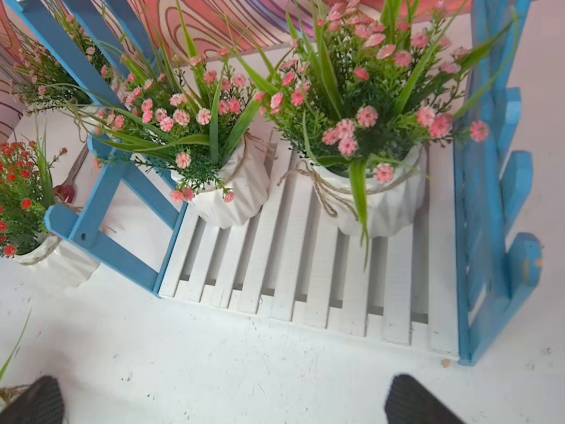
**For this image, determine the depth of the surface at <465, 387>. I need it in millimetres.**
About 284mm from the camera.

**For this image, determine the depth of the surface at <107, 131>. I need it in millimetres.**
About 266mm from the camera.

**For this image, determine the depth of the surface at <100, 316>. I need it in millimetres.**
About 393mm from the camera.

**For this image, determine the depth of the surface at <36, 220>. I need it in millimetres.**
About 353mm from the camera.

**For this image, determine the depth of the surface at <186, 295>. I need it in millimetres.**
About 359mm from the camera.

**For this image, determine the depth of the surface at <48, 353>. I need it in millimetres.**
About 387mm from the camera.

